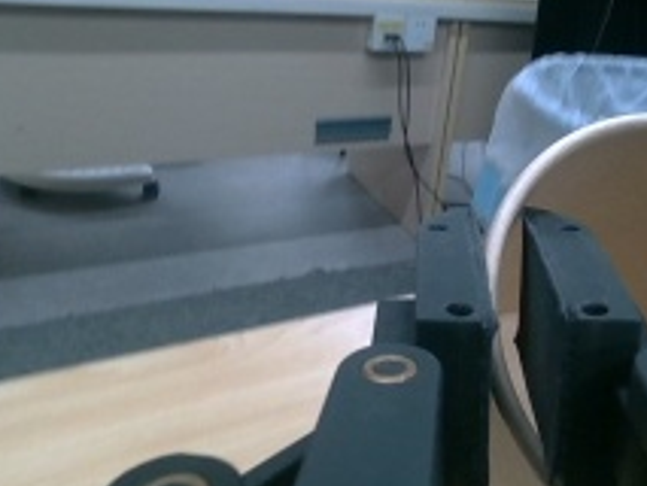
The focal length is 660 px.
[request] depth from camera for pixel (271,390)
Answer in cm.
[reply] 52.3 cm
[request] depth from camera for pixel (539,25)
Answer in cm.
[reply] 148.1 cm
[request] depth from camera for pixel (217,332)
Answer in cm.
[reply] 155.7 cm
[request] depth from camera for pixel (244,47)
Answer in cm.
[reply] 151.4 cm
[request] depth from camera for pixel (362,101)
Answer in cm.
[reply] 168.2 cm
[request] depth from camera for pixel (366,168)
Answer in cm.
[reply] 231.8 cm
